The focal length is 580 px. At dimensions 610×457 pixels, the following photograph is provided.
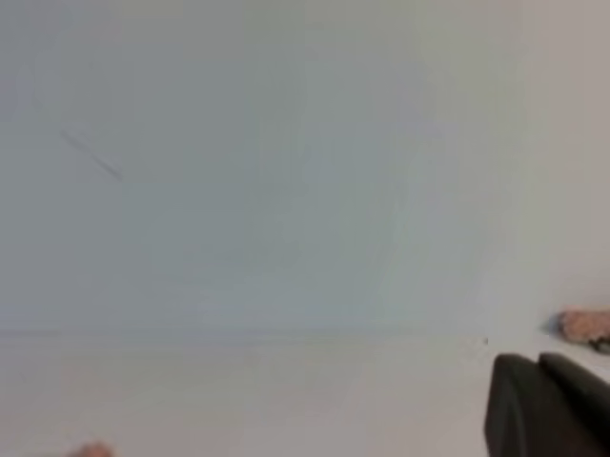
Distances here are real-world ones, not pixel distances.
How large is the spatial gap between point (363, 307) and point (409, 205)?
5.31 inches

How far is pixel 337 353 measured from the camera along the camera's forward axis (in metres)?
0.623

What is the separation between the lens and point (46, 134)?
0.572 m

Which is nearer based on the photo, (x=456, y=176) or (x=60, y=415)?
(x=60, y=415)

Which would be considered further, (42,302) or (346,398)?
(42,302)

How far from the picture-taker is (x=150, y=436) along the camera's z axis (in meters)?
0.502

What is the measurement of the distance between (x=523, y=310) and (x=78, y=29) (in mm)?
563

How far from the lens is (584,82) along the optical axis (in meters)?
0.568

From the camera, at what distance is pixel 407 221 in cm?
62.7

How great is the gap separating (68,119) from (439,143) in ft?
1.208

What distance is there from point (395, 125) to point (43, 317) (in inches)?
17.23

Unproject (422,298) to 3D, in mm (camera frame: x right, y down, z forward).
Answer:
(148, 61, 671)

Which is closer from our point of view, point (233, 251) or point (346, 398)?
point (346, 398)

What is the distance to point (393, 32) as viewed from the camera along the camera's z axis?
1.790 ft

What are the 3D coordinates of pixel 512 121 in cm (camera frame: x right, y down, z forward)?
(21.8, -12.4, 58.5)

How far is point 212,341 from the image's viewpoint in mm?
639

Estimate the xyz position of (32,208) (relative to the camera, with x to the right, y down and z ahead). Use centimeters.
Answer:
(-26.9, -3.9, 60.1)

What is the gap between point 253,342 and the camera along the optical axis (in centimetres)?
63.9

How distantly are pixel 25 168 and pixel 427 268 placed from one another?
1.433 feet

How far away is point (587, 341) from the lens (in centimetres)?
63.0

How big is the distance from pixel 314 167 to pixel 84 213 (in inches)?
9.60
